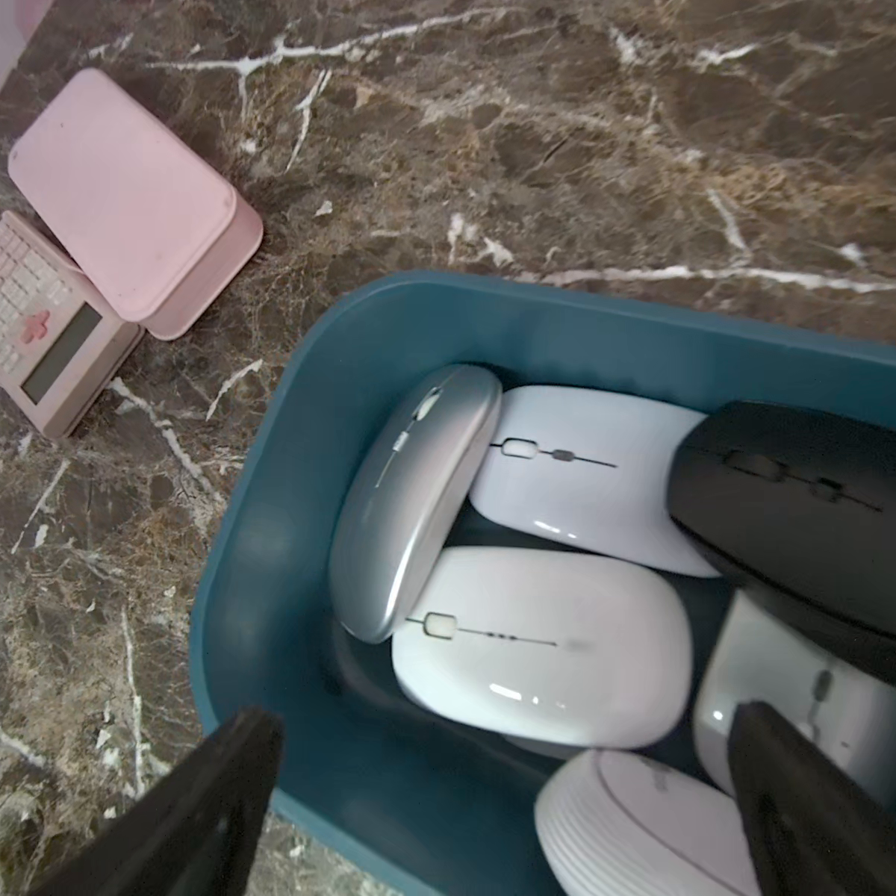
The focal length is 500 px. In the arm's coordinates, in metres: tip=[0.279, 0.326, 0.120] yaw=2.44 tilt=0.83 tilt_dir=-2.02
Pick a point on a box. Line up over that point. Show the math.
Box: at (559, 317)
Going straight down, the gripper lands at: (558, 695)
Offset right in the picture ≈ 0.008 m
Offset up in the picture ≈ 0.114 m
Picture right, in the arm's axes = (cos(yaw), sin(yaw)) = (cos(2.44), sin(2.44)) = (-0.764, 0.645)
Picture up, in the arm's axes = (-sin(yaw), cos(yaw)) = (-0.645, -0.764)
Move = offset right × picture right + offset up × picture up = 0.008 × (-0.764, 0.645) + 0.114 × (-0.645, -0.764) = (-0.080, -0.082) m
Target = tip + move = (0.279, 0.326) + (-0.080, -0.082) = (0.199, 0.244) m
Distance to move = √((-0.080)² + (-0.082)²) = 0.115 m
Already lined up (within 0.02 m)? 0.115 ≥ 0.02, so no
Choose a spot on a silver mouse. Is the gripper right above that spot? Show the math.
Silver mouse: at (413, 496)
Going straight down, the gripper lands at: (558, 695)
Offset right in the picture ≈ -0.052 m
Offset up in the picture ≈ 0.063 m
Picture right, in the arm's axes = (cos(yaw), sin(yaw)) = (cos(2.44), sin(2.44)) = (-0.764, 0.645)
Picture up, in the arm's axes = (-sin(yaw), cos(yaw)) = (-0.645, -0.764)
Move = offset right × picture right + offset up × picture up = -0.052 × (-0.764, 0.645) + 0.063 × (-0.645, -0.764) = (-0.001, -0.082) m
Target = tip + move = (0.279, 0.326) + (-0.001, -0.082) = (0.278, 0.244) m
Distance to move = √((-0.001)² + (-0.082)²) = 0.082 m
Lined up (within 0.02 m)? 0.082 ≥ 0.02, so no
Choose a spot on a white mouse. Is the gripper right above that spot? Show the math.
White mouse: at (544, 644)
Going straight down, the gripper lands at: (558, 695)
Offset right in the picture ≈ -0.004 m
Offset up in the picture ≈ 0.015 m
Picture right, in the arm's axes = (cos(yaw), sin(yaw)) = (cos(2.44), sin(2.44)) = (-0.764, 0.645)
Picture up, in the arm's axes = (-sin(yaw), cos(yaw)) = (-0.645, -0.764)
Move = offset right × picture right + offset up × picture up = -0.004 × (-0.764, 0.645) + 0.015 × (-0.645, -0.764) = (-0.007, -0.014) m
Target = tip + move = (0.279, 0.326) + (-0.007, -0.014) = (0.272, 0.312) m
Distance to move = √((-0.007)² + (-0.014)²) = 0.016 m
Lined up (within 0.02 m)? 0.016 < 0.02, so yes
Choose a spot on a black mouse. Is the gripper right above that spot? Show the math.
Black mouse: at (855, 535)
Going straight down, the gripper lands at: (558, 695)
Offset right in the picture ≈ 0.084 m
Offset up in the picture ≈ 0.041 m
Picture right, in the arm's axes = (cos(yaw), sin(yaw)) = (cos(2.44), sin(2.44)) = (-0.764, 0.645)
Picture up, in the arm's axes = (-sin(yaw), cos(yaw)) = (-0.645, -0.764)
Move = offset right × picture right + offset up × picture up = 0.084 × (-0.764, 0.645) + 0.041 × (-0.645, -0.764) = (-0.091, 0.023) m
Target = tip + move = (0.279, 0.326) + (-0.091, 0.023) = (0.188, 0.349) m
Distance to move = √((-0.091)² + 0.023²) = 0.094 m
Lined up (within 0.02 m)? 0.094 ≥ 0.02, so no
